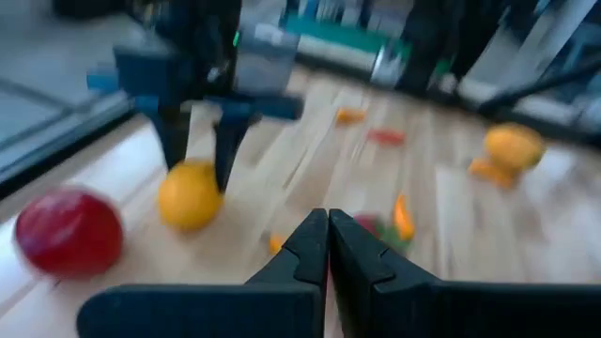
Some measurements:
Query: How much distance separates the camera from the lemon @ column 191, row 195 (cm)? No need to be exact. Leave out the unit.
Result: 26
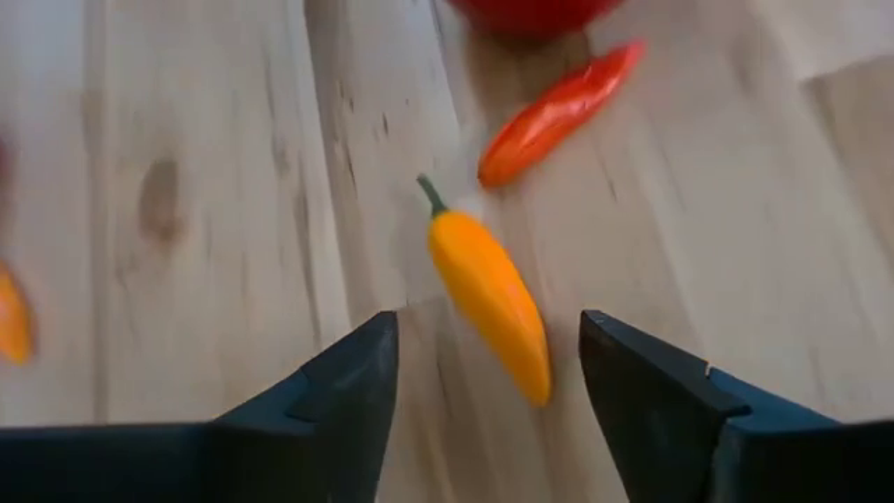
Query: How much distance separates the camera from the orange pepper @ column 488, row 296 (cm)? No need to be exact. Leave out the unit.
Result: 11
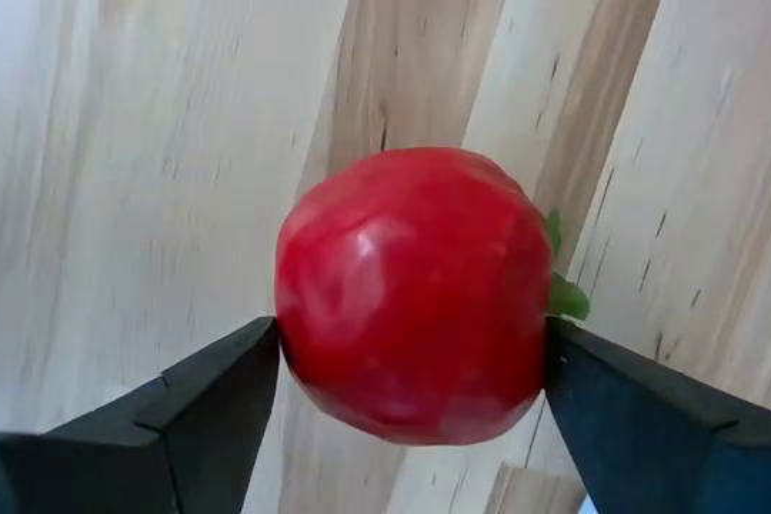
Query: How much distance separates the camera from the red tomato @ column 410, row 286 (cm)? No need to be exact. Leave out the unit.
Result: 8
